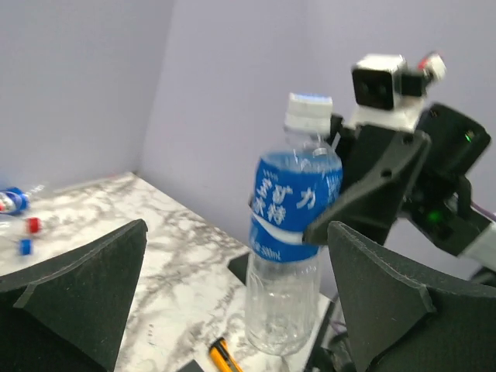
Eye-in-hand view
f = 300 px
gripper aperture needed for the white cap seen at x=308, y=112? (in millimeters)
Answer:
Maybe 29 millimeters.
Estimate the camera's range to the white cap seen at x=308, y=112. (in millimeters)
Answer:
Approximately 196 millimeters.
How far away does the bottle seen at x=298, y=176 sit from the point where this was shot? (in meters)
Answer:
Approximately 0.20 meters.
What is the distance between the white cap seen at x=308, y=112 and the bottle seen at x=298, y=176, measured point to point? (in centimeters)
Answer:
My estimate is 4 centimeters.
